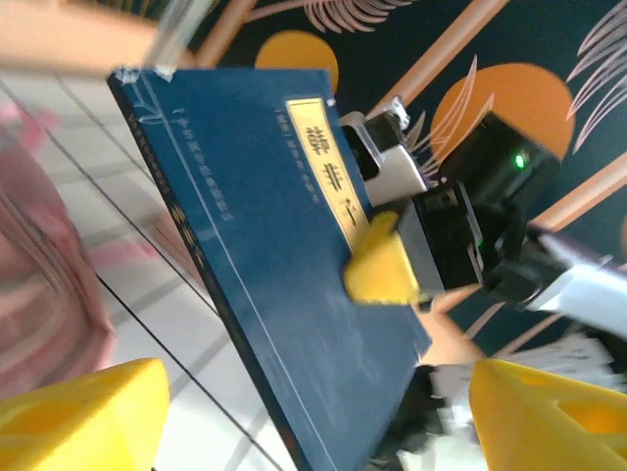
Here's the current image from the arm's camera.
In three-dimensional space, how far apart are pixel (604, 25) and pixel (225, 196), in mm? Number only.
722
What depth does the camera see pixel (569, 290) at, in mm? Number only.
350
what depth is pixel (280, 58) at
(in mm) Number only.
765
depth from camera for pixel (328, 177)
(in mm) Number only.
216
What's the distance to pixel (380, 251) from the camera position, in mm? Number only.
201
